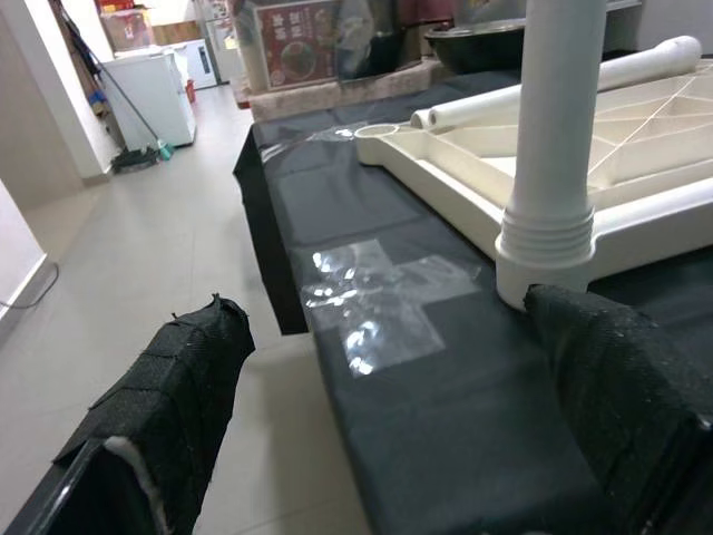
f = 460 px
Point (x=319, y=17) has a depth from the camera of 44.7in.
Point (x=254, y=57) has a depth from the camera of 45.6in.
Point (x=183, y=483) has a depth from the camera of 2.8in.
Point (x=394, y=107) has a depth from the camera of 32.0in.
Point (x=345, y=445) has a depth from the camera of 8.8in.
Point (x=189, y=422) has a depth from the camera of 2.9in.
